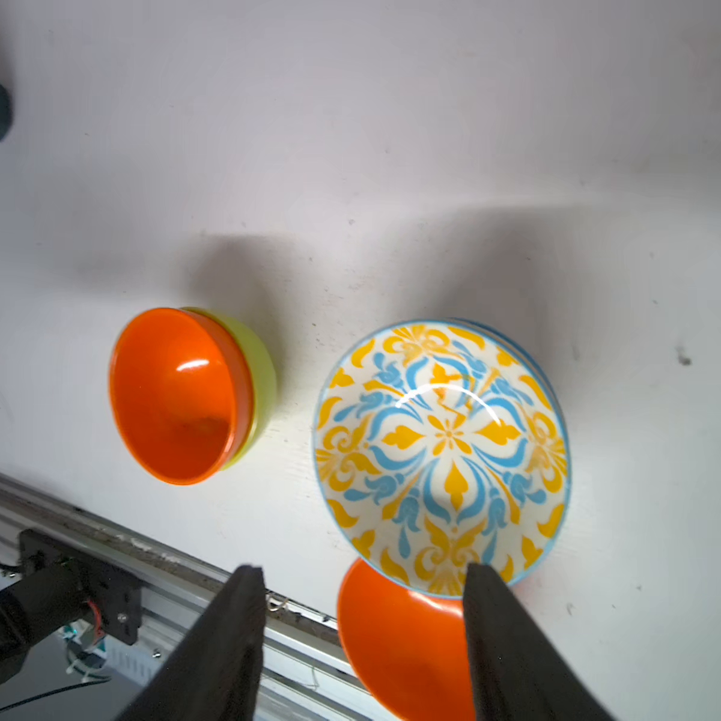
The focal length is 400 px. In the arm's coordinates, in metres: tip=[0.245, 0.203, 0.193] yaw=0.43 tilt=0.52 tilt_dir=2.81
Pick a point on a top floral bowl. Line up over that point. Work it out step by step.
Top floral bowl: pixel (439, 426)
Where the gripper would land: (460, 427)
Offset right in the picture ≈ -0.012 m
Offset up in the picture ≈ -0.001 m
Picture right, in the arm's axes = (cos(yaw), sin(yaw)) = (cos(0.43), sin(0.43)) = (0.909, 0.417)
Picture up, in the arm's axes = (-sin(yaw), cos(yaw)) = (-0.417, 0.909)
Move = offset right * picture right + offset up * picture up = -0.012 * (0.909, 0.417) + (-0.001) * (-0.417, 0.909) = (-0.010, -0.006) m
Target = tip + move = (0.245, 0.203) + (-0.010, -0.006) = (0.235, 0.197) m
Distance to move = sqrt((-0.010)^2 + (-0.006)^2) = 0.012 m
Lined up already (within 0.02 m)? 0.012 < 0.02, so yes
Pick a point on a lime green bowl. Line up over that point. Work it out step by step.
Lime green bowl: pixel (262, 374)
Where the gripper would land: (460, 427)
Offset right in the picture ≈ -0.138 m
Offset up in the picture ≈ 0.017 m
Picture right, in the arm's axes = (cos(yaw), sin(yaw)) = (cos(0.43), sin(0.43)) = (0.909, 0.417)
Picture up, in the arm's axes = (-sin(yaw), cos(yaw)) = (-0.417, 0.909)
Move = offset right * picture right + offset up * picture up = -0.138 * (0.909, 0.417) + 0.017 * (-0.417, 0.909) = (-0.133, -0.042) m
Target = tip + move = (0.245, 0.203) + (-0.133, -0.042) = (0.112, 0.161) m
Distance to move = sqrt((-0.133)^2 + (-0.042)^2) = 0.139 m
Lined up already (within 0.02 m)? 0.139 >= 0.02, so no
